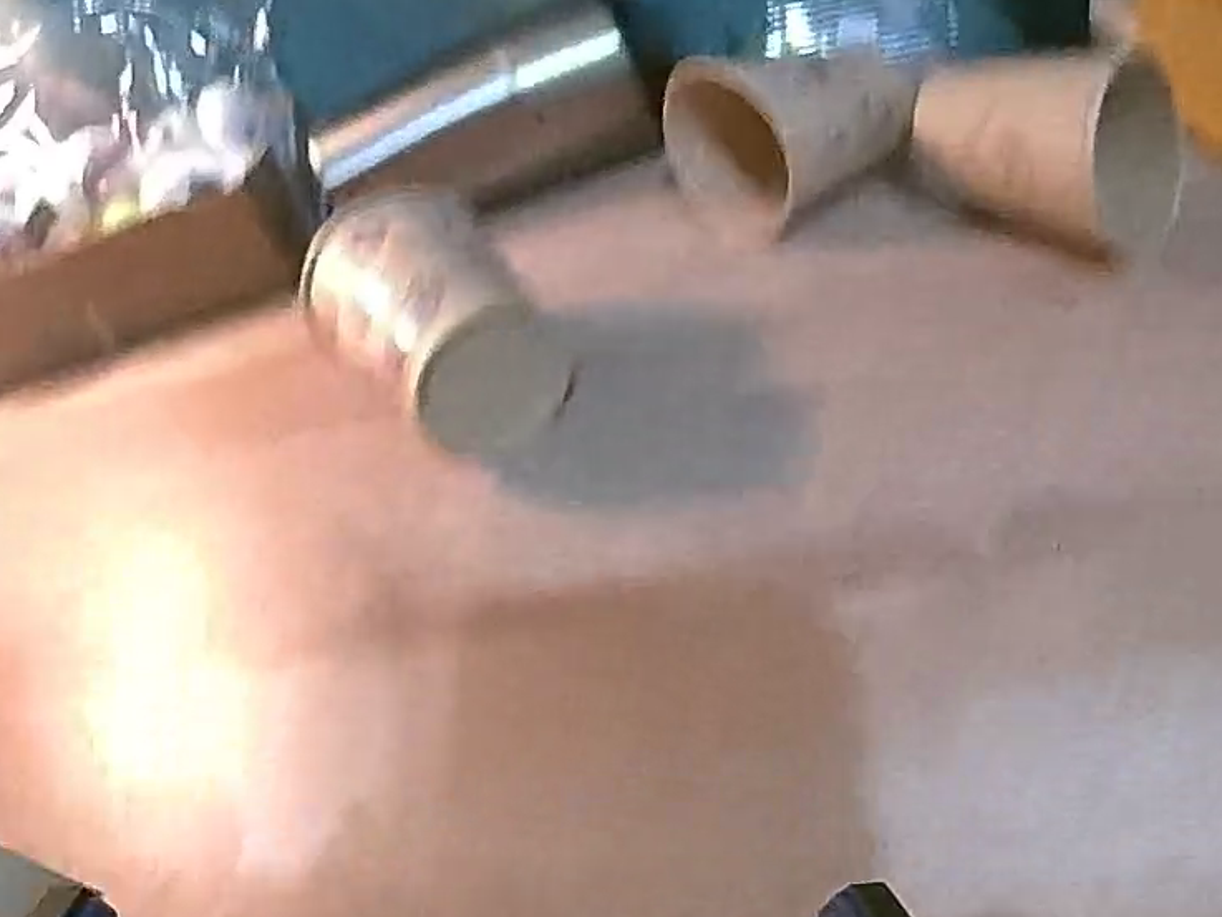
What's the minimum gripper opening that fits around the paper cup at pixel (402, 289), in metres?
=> ~0.053 m
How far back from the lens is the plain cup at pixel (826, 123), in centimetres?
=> ~32.3 cm
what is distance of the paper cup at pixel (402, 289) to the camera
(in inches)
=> ~11.9 in
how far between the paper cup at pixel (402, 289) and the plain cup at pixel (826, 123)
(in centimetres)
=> ~16.9 cm
